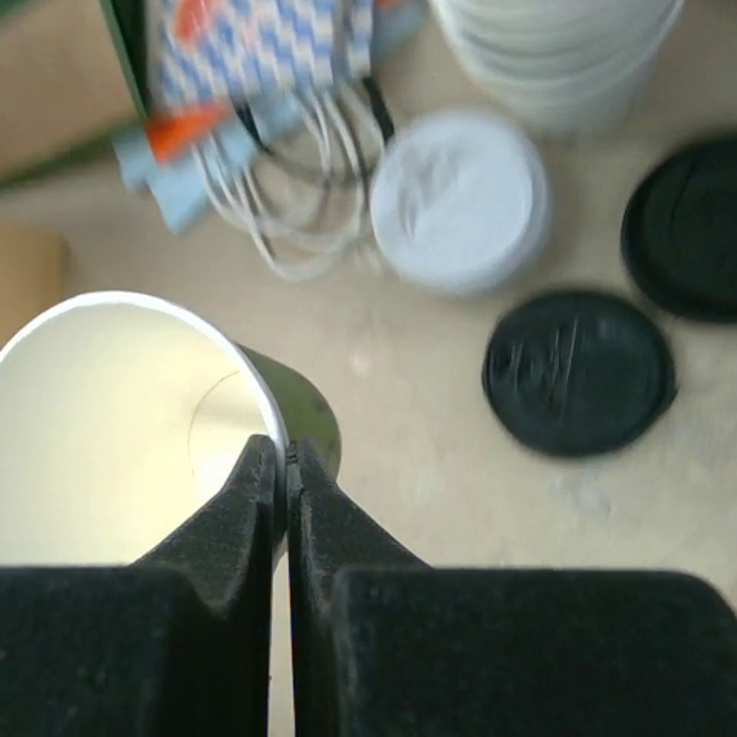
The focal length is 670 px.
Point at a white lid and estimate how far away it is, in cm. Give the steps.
Position in the image: (459, 188)
Endpoints: (459, 109), (459, 292)
Span in pixels = 292 − 109 = 183 px
Actual span ≈ 8.9 cm
Distance = focal length × actual span / span in pixels = 670 × 8.9 / 183 = 32.6 cm
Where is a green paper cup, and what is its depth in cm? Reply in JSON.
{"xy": [125, 399], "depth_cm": 19.7}
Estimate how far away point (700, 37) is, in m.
0.32
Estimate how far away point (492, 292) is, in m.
0.37
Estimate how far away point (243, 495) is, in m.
0.10
